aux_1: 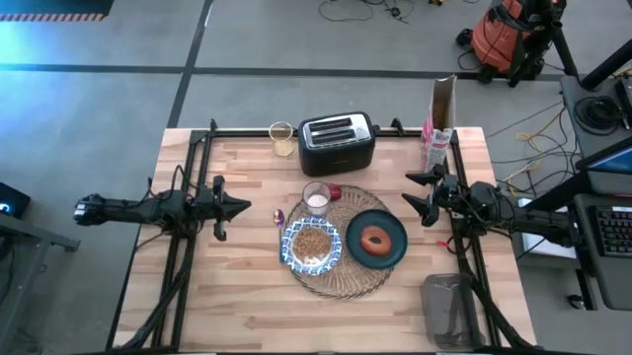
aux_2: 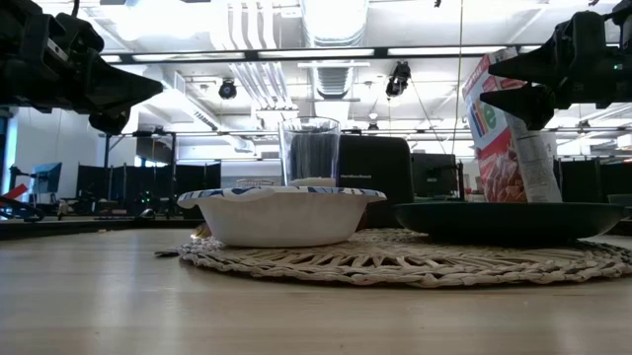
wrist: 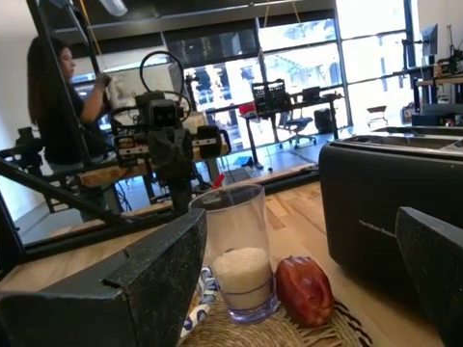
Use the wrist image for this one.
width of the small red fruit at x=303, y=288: 5.6 cm
